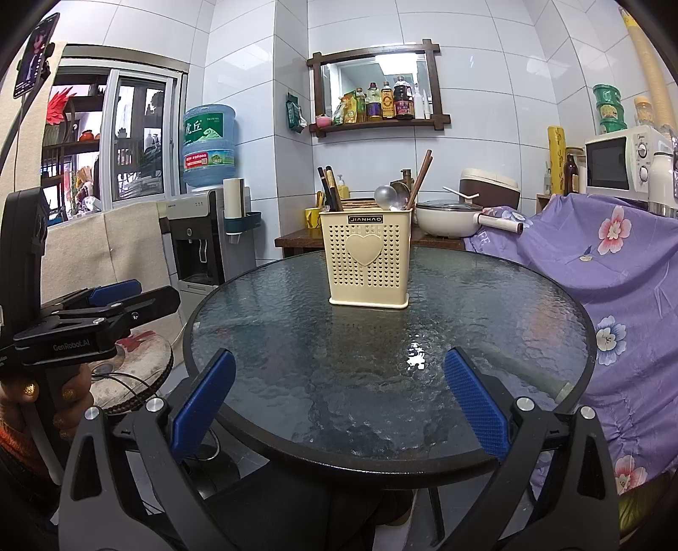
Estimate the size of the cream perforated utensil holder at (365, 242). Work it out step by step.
Physical span ≈ 13.4 cm
Edge pixels: (326, 256), (409, 259)
Span in the image = √((409 - 326)² + (259 - 256)²) = 83 px
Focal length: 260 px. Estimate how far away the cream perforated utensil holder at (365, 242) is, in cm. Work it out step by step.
Depth = focal length · physical span / span in the image = 260 · 13.4 / 83 = 42.0 cm
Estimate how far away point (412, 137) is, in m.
1.228
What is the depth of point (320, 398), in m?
0.242
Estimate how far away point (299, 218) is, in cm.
135.2
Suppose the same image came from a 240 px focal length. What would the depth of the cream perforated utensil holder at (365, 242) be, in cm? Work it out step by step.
Depth = focal length · physical span / span in the image = 240 · 13.4 / 83 = 38.7 cm
